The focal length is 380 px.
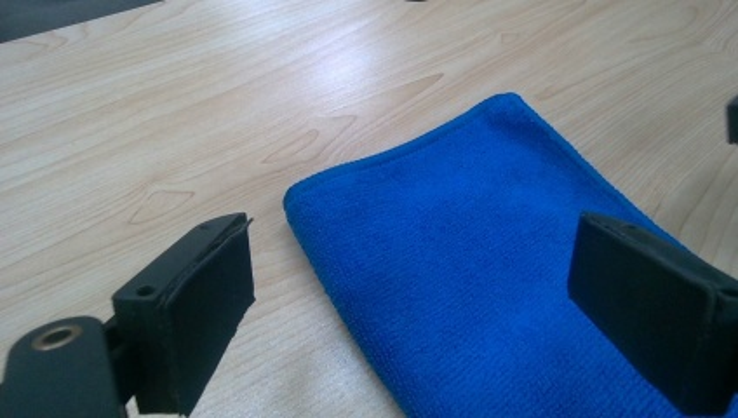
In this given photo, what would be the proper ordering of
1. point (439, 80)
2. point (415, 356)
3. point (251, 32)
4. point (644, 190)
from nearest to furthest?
point (415, 356), point (644, 190), point (439, 80), point (251, 32)

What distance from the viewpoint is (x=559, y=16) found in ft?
0.992

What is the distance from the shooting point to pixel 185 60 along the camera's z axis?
247 millimetres

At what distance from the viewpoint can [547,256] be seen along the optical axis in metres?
0.169

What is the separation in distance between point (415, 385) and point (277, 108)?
16.8cm

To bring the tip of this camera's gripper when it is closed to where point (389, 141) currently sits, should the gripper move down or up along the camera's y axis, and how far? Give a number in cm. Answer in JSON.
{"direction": "up", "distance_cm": 4.5}

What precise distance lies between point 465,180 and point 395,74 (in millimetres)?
101

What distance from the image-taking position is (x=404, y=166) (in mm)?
186

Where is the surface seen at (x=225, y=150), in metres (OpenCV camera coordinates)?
(-0.078, -0.032, 0.204)

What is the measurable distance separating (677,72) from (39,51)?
0.436m

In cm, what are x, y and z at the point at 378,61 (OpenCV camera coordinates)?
(0.6, -10.0, 25.6)

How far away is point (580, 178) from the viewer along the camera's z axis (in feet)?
0.627

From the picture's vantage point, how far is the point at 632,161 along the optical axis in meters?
0.215

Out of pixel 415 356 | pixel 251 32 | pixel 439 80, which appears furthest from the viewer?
pixel 251 32

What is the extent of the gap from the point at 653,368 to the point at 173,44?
30.0 cm

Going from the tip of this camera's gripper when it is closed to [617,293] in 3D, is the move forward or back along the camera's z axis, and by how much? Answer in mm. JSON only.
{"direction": "back", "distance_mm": 35}

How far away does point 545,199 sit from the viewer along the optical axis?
7.33 inches

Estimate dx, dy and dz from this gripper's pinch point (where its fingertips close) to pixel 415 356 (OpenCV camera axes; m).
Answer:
(0.007, 0.047, 0.026)

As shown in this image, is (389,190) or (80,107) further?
(80,107)

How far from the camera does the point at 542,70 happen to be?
0.260 m

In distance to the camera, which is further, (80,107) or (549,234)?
(80,107)

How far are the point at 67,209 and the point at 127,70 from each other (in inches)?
4.22

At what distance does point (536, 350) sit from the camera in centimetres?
14.5

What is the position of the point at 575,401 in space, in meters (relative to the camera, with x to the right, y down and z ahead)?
(0.074, 0.070, 0.136)

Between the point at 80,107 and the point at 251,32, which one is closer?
the point at 80,107

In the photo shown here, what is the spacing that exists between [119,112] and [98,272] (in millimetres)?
104

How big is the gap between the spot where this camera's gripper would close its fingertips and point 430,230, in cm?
5.9
